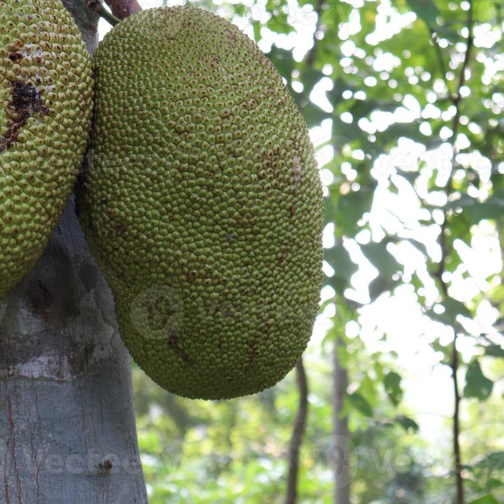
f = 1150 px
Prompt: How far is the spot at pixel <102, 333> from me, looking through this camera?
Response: Approximately 102.2 centimetres.

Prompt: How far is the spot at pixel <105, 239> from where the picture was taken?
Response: Around 101.4 centimetres.

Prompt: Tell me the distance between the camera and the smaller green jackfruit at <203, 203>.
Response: Looks like 99.7 centimetres.

